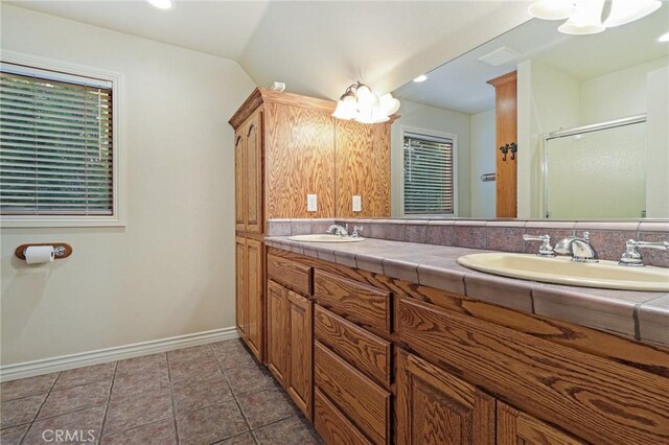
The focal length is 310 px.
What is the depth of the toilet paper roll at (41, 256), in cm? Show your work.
Opposite edges: (24, 255), (54, 254)
Physical size ≈ 19.4 cm
Apparent size = sqrt((54 - 24)^2 + (255 - 254)^2) = 30 px
Depth = focal length * physical size / apparent size = 310 * 19.4 / 30 = 200.5 cm
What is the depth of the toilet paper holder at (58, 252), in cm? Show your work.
Opposite edges: (14, 252), (72, 250)
Physical size ≈ 39.9 cm
Apparent size = sqrt((72 - 14)^2 + (252 - 250)^2) = 58 px
Depth = focal length * physical size / apparent size = 310 * 39.9 / 58 = 213.3 cm
